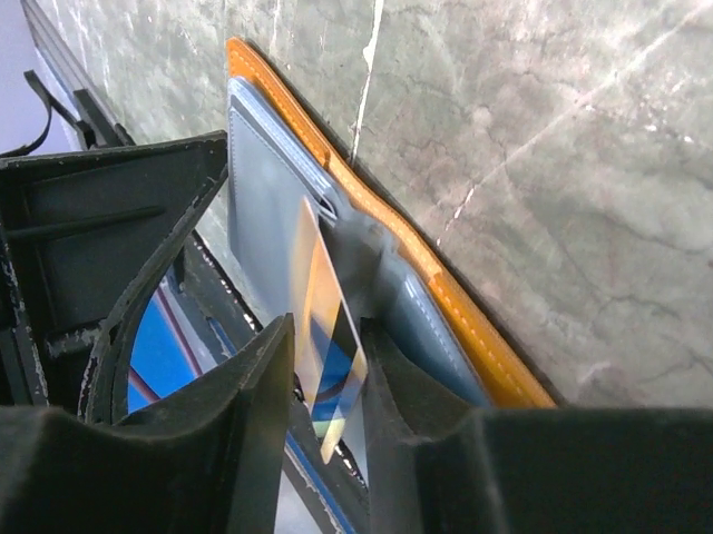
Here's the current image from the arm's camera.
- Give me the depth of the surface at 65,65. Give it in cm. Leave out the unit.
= 44.5
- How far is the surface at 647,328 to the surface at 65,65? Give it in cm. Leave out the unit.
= 52.8
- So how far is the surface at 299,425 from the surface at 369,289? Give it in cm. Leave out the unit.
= 16.2
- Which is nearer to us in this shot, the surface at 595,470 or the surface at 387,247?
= surface at 595,470
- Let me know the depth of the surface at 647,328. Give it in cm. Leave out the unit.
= 8.1
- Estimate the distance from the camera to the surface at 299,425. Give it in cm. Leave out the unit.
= 26.9
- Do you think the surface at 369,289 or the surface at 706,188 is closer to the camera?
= surface at 706,188
